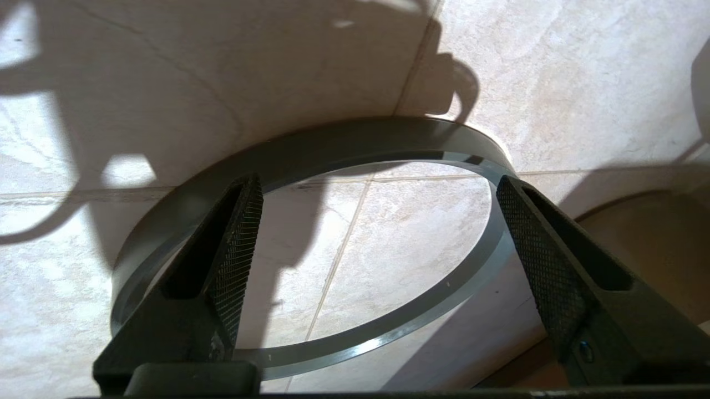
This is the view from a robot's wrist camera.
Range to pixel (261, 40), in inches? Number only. 4.1
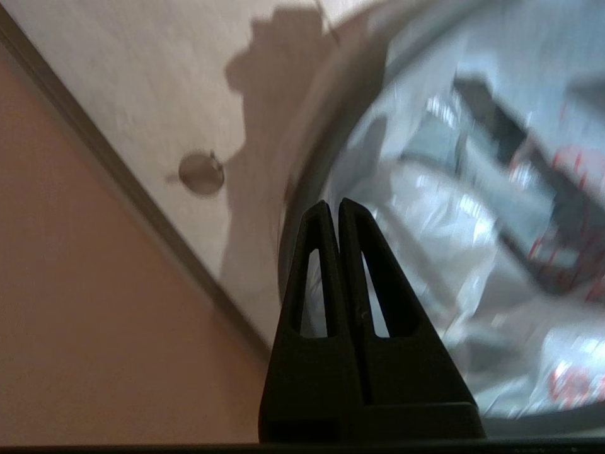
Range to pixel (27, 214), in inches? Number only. 15.3
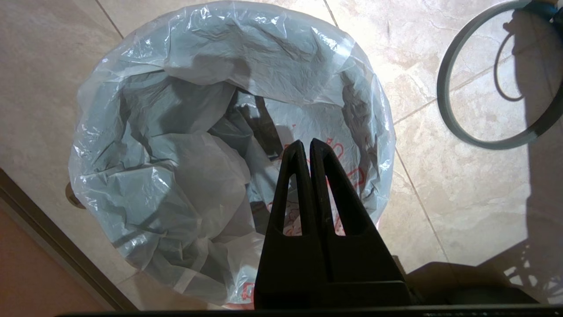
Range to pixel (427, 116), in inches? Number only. 20.3
